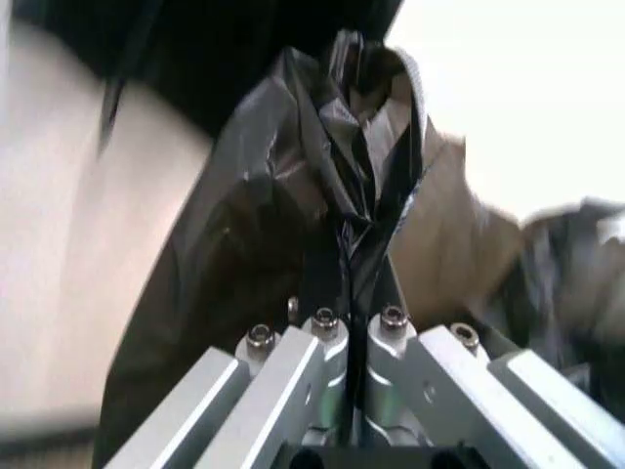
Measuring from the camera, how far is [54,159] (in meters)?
0.305

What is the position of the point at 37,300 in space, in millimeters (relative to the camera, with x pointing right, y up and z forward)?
(-308, -53, 354)

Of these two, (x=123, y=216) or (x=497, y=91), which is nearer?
(x=123, y=216)

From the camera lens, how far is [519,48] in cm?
57.4

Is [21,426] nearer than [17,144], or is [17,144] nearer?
[17,144]

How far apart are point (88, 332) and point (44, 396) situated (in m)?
0.087

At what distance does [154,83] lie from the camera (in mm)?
308

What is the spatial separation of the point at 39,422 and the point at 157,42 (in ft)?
1.341

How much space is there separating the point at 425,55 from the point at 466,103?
15.2 cm

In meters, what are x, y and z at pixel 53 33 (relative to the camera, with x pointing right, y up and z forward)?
(-0.209, 0.124, 0.255)

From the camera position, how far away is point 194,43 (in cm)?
29.6

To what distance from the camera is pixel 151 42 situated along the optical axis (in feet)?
0.923

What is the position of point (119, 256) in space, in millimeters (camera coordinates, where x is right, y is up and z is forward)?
(-230, -17, 380)

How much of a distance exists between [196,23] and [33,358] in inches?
14.11

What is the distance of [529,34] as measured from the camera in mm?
566

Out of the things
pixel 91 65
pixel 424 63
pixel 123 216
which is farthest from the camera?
pixel 424 63

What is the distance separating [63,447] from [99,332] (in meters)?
0.162

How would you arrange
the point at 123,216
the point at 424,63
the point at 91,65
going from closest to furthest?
the point at 91,65 → the point at 123,216 → the point at 424,63

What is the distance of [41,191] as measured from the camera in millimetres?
311

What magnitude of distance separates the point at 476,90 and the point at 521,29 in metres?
0.109

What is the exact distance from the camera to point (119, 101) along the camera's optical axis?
309 mm

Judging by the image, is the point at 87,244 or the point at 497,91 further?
the point at 497,91

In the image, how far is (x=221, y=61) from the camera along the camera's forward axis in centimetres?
31.3
